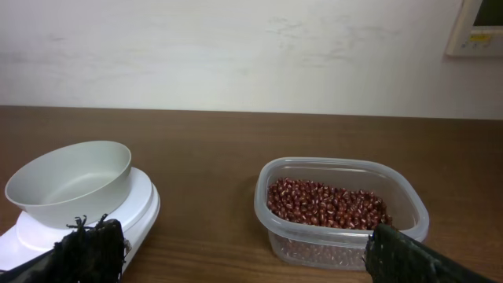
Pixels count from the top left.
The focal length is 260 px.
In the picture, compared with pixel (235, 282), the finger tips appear higher.
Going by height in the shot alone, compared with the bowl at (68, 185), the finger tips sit lower.
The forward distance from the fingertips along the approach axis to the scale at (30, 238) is 12 centimeters.
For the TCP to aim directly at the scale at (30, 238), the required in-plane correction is 23 centimeters left and 13 centimeters down.
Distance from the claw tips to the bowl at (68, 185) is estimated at 33 centimeters.
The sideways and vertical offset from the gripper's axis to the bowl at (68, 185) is 23 centimeters left and 12 centimeters down.
